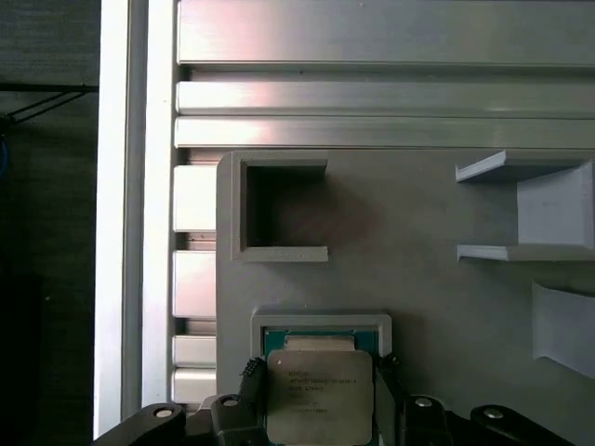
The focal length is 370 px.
### What distance separates the cpu seen at x=318, y=395 from the camera? No need to be exact. Tell me briefly.
Around 0.15 m.

### I need to know: is the grey tray seen at x=418, y=280 over 0.1 m from the camera?
yes

### How long would a straight line from the spot at x=250, y=210 to the grey tray seen at x=418, y=280 be? No need to be exact. Tell me briefly.
Roughly 0.08 m.

### Report the depth value at the spot at x=561, y=131. No need to be exact. Tell me briefly.
0.17 m, roughly.

### I'd like to know which is nearer the camera: the spot at x=250, y=210 or the spot at x=70, y=409. Tell me briefly.
I'd say the spot at x=250, y=210.

### How far away does the spot at x=348, y=163 sit from the point where this was shot? No need to be exact. Tell me briefly.
It's roughly 0.17 m from the lens.

